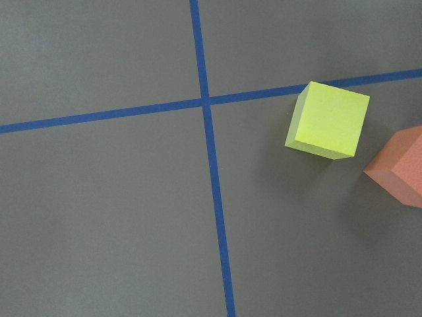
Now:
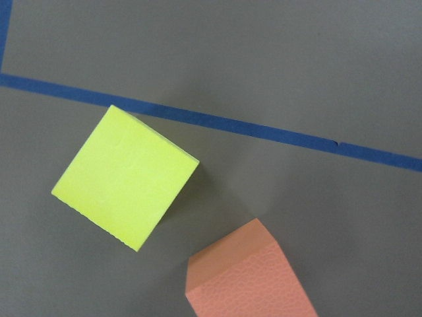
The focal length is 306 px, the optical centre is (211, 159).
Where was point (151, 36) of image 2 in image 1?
[236, 41]
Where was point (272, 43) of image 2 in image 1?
[307, 23]
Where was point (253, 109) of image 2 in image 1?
[309, 65]
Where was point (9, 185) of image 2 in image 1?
[179, 158]
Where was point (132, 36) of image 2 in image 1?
[225, 44]
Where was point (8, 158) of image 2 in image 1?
[173, 141]
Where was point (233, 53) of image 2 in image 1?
[286, 36]
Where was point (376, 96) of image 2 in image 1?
[377, 35]
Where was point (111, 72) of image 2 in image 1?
[219, 69]
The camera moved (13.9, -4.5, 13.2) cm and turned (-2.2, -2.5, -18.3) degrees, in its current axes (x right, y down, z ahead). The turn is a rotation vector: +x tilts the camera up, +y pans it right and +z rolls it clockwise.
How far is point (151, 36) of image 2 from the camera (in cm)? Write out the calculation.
Same point in image 1: (236, 41)
Lens distortion: small
Without the rotation = (236, 41) rotated by (2.2, 2.5, 18.3) degrees = (288, 43)
Disparity in x = 288 − 151 = 137 px
Pixels from centre = 288 − 211 = 77 px
Depth = (focal length × move right − pixels from centre × move ahead) / disparity = (306 × 13.9 − 77 × 13.2) / 137 = (4253.4 − 1016.4) / 137 = 3237 / 137 = 23.6 cm
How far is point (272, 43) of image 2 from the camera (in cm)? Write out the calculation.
Same point in image 1: (307, 23)
Lens distortion: small
Without the rotation = (307, 23) rotated by (2.2, 2.5, 18.3) degrees = (365, 47)
Disparity in x = 365 − 272 = 93 px
Pixels from centre = 365 − 211 = 154 px
Depth = (focal length × move right − pixels from centre × move ahead) / disparity = (306 × 13.9 − 154 × 13.2) / 93 = (4253.4 − 2032.8) / 93 = 2220.6 / 93 = 23.9 cm
